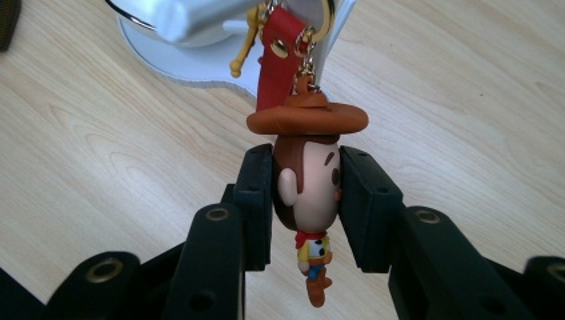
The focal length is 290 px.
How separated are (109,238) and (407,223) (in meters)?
0.272

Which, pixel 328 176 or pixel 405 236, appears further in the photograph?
pixel 328 176

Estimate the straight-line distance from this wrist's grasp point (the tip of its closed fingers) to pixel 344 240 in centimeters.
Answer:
16.4

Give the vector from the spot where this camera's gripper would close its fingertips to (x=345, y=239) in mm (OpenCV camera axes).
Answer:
(48, 64, 144)

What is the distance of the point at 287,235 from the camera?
0.845ft

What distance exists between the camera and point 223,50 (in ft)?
0.860

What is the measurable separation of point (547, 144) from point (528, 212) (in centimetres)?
6.5

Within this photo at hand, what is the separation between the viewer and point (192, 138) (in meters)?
0.269

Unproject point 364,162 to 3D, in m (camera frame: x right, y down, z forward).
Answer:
(0.026, 0.001, 0.093)

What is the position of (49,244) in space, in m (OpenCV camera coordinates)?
(-0.211, 0.077, 0.261)

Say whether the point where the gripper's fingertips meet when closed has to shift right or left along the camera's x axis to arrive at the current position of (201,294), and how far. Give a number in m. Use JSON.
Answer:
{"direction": "left", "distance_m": 0.023}

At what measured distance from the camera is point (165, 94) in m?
0.274

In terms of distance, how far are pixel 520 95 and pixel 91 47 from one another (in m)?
0.412

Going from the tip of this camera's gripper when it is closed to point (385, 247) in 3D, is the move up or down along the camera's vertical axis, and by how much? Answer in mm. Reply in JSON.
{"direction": "down", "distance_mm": 17}

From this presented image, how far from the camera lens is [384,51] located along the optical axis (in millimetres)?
274

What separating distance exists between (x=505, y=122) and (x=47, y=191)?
1.407 feet

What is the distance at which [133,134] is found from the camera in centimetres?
27.1

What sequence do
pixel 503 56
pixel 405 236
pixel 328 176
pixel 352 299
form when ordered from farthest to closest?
pixel 503 56
pixel 352 299
pixel 328 176
pixel 405 236

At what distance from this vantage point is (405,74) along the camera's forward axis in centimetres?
27.1

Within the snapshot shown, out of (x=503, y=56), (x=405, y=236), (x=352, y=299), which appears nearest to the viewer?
(x=405, y=236)

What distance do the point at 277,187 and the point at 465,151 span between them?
23.9 cm

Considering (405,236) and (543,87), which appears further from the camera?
(543,87)

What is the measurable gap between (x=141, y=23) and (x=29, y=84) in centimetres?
16.3

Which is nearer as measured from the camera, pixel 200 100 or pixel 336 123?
pixel 336 123

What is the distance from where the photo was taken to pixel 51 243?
26.1 centimetres

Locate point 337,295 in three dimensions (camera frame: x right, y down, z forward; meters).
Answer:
(0.049, 0.118, 0.251)

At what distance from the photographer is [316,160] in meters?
0.091
